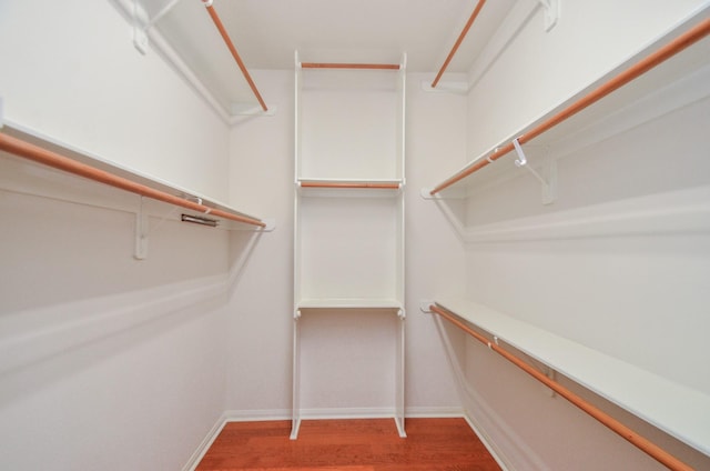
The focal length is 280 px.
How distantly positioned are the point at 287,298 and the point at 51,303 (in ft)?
4.23

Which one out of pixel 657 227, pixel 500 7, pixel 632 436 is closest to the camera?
pixel 632 436

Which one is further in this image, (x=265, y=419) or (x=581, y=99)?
(x=265, y=419)

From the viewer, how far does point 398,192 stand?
6.26ft

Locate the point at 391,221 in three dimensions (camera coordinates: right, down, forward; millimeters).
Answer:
(259, -100, 2021)

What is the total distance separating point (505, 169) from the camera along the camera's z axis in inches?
58.9

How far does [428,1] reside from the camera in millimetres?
1481

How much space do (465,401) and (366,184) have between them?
166 centimetres

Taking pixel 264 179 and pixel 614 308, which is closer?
pixel 614 308

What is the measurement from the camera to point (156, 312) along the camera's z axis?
1.21 metres

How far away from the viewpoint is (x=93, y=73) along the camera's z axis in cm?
91

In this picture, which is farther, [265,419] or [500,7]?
[265,419]

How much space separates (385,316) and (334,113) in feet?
4.92

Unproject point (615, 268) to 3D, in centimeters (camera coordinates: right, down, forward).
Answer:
(84, 11, 91)

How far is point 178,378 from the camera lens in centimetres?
138

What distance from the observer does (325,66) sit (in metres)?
1.84

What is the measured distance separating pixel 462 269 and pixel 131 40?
214 cm

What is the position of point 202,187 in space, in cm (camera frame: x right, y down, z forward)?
(-89, -28, 163)

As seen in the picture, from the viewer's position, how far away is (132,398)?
42.3 inches

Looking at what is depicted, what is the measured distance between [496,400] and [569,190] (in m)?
1.26

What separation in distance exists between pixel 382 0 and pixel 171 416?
2.31m

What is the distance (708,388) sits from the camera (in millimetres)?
675

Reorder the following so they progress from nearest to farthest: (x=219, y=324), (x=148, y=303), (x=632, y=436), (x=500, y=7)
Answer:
(x=632, y=436), (x=148, y=303), (x=500, y=7), (x=219, y=324)
